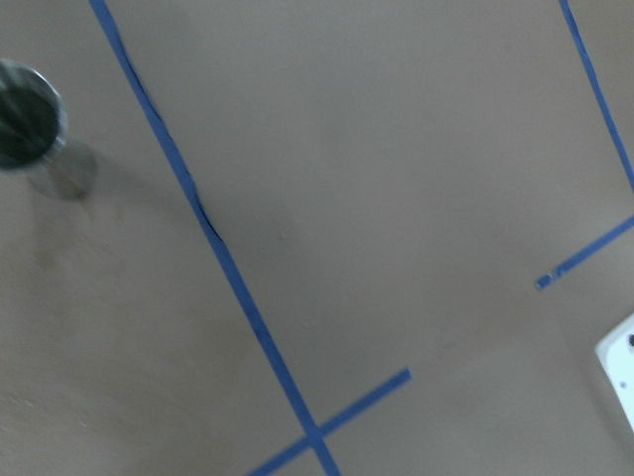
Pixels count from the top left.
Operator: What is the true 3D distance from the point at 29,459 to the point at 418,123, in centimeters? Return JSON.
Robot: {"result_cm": 37.7}
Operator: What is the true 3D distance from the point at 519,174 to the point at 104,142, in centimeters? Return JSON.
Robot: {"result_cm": 34.9}
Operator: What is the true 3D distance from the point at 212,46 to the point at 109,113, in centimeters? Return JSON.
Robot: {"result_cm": 9.0}
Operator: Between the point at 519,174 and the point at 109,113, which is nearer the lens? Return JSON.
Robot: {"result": "point at 109,113"}
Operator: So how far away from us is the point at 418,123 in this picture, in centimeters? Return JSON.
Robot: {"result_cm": 39.3}
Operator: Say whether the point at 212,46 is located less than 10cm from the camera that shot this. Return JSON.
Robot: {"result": false}
